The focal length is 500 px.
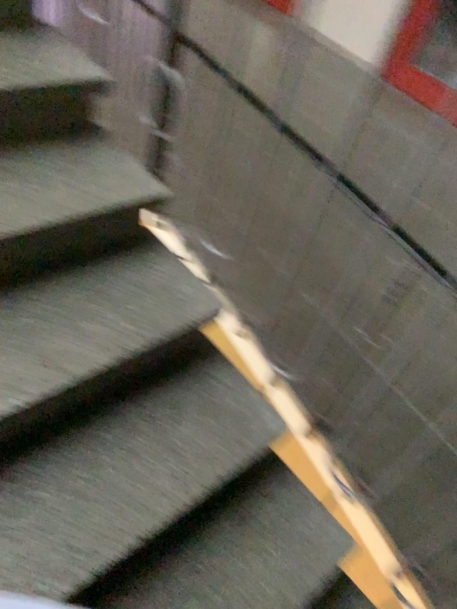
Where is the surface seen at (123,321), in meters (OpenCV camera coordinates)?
(-0.24, 0.05, 1.16)

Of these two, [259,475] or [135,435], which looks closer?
[135,435]

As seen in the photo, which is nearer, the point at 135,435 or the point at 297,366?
the point at 135,435

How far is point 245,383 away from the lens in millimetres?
1367

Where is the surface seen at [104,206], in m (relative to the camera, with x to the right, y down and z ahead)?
(-0.30, -0.22, 1.23)

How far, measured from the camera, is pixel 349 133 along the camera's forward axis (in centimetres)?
400

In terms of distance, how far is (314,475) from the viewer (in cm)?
132

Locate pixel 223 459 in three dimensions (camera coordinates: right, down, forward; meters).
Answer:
(-0.01, 0.38, 1.17)

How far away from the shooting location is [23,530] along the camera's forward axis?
3.16 ft

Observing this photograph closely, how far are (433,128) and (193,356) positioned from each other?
4.11m

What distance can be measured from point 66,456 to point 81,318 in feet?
0.99

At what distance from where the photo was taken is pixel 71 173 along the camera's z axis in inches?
49.7

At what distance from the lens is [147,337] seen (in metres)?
1.18

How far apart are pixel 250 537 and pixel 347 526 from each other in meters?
0.95

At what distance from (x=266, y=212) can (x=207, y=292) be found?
1.67 metres

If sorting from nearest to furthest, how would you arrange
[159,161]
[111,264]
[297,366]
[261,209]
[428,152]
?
[111,264] → [297,366] → [261,209] → [159,161] → [428,152]

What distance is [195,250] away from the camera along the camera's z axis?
8.29ft

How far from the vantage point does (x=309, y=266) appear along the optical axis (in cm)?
259

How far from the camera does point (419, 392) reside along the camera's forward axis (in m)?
2.22

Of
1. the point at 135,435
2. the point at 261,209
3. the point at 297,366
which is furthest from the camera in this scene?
the point at 261,209

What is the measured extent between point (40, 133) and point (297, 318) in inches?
56.2

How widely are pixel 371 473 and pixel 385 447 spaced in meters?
0.14

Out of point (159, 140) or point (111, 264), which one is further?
point (159, 140)
